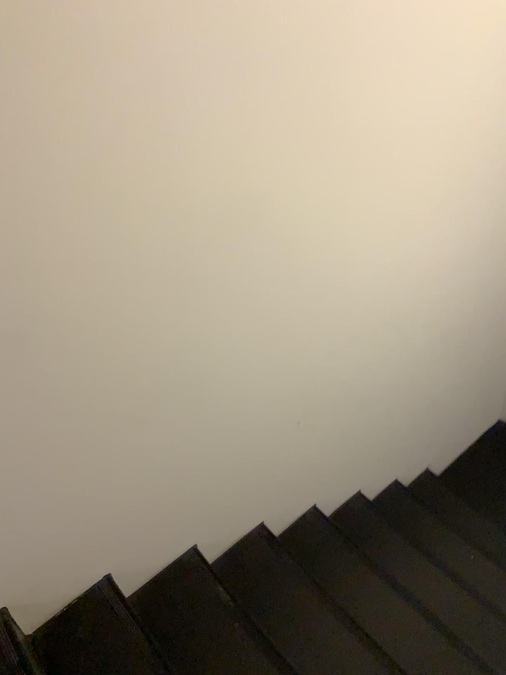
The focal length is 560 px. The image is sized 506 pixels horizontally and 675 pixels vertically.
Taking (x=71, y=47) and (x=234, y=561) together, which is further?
(x=234, y=561)

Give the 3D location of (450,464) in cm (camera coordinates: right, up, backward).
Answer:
(112, -73, -320)

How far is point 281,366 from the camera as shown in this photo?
1.78 metres

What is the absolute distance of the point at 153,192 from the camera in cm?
119

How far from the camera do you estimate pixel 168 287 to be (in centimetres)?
134

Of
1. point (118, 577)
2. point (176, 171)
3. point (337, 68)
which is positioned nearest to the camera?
point (176, 171)

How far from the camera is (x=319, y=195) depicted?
1.54 m

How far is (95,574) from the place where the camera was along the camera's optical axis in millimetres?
1633

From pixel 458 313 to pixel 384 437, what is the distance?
0.63 m

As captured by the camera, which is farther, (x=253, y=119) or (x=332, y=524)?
(x=332, y=524)

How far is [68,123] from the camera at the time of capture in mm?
1019

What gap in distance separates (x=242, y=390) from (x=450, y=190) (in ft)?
3.35

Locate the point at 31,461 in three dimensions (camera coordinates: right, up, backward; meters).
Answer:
(-0.51, -0.29, -1.30)

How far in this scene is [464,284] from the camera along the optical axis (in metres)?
2.35

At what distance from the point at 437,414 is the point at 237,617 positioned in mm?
1526

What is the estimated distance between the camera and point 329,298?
70.0 inches

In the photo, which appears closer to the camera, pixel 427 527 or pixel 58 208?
pixel 58 208

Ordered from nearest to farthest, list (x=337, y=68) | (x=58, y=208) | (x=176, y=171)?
(x=58, y=208)
(x=176, y=171)
(x=337, y=68)

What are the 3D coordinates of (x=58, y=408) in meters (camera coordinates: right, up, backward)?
(-0.45, -0.17, -1.28)

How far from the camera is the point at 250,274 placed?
4.92 ft

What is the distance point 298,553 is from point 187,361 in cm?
109

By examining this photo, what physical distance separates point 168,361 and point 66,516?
48cm

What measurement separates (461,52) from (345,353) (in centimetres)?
100
